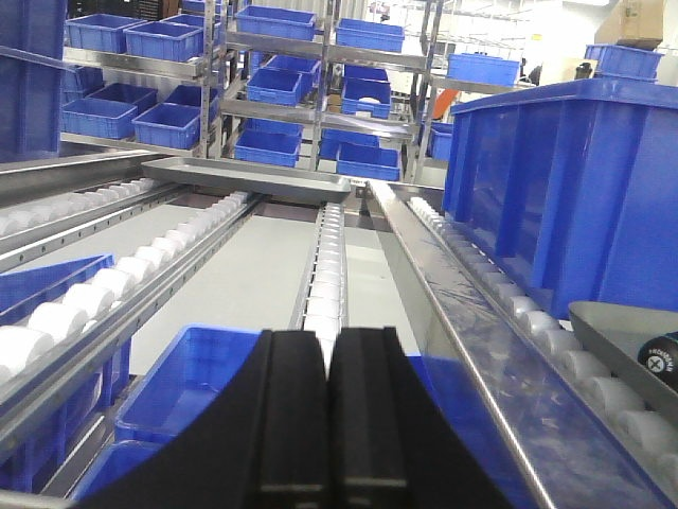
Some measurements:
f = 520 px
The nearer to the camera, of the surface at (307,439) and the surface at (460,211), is the surface at (307,439).
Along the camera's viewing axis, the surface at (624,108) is 34.9 centimeters out.
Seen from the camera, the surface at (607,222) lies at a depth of 36.7 centimeters.
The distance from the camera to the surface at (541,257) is 40.9 centimeters.
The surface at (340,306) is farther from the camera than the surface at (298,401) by 29.4 centimeters.
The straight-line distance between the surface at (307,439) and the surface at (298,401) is 1.0 centimeters.
